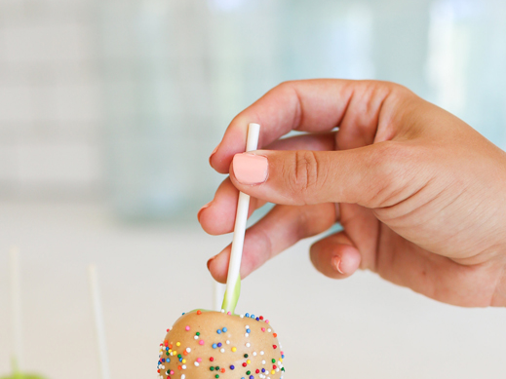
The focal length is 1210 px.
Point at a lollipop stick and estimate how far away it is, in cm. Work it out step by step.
Pixel: (240, 230)
Edge pixels: (228, 310), (253, 123)
Span in pixels = √((253 − 228)² + (310 − 123)²) = 189 px
Physical span ≈ 6.6 cm
Depth = focal length × physical span ÷ span in pixels = 1210 × 6.6 ÷ 189 = 42.3 cm
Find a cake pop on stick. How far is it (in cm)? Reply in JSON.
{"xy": [222, 345], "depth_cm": 40.6}
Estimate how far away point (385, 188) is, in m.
0.434
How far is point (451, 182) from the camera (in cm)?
44.1
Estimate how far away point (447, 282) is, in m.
0.521
